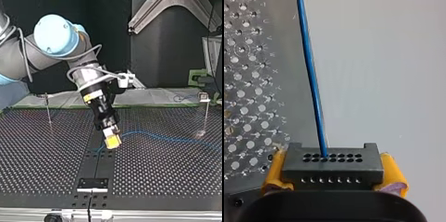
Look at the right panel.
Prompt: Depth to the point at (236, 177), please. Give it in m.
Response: 0.314 m

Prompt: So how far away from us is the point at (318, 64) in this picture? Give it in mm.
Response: 355 mm

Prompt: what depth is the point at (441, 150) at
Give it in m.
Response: 0.399 m

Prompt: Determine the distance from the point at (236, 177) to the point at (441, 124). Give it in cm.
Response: 28.1 cm

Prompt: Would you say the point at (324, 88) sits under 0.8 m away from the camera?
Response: yes

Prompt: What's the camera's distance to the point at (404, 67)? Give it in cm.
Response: 38.8 cm

